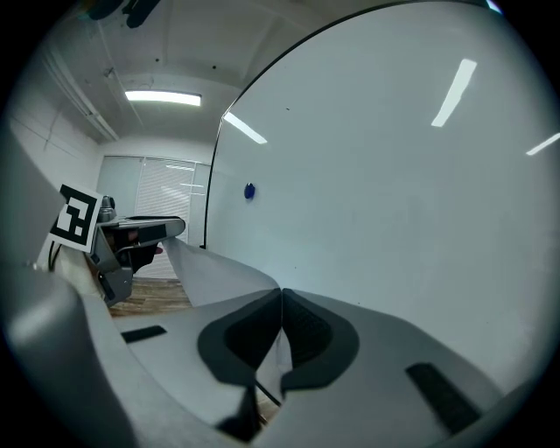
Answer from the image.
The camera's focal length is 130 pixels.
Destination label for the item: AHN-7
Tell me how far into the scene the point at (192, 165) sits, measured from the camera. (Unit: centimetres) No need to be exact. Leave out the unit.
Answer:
242
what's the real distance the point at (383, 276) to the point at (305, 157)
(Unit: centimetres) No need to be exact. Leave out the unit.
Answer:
15
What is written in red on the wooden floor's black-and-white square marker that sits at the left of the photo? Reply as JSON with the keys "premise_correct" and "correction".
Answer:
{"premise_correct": false, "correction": "The black-and-white marker is not on the floor and has no red writing; it is attached to the equipment on the left."}
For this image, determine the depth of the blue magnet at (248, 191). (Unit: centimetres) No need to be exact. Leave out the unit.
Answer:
24
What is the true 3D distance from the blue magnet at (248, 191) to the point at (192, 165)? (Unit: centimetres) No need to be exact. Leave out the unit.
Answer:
312
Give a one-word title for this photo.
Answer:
Gripper
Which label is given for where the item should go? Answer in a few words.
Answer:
Label AHN-7
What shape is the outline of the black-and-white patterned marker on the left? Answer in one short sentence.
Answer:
The marker is roughly square.
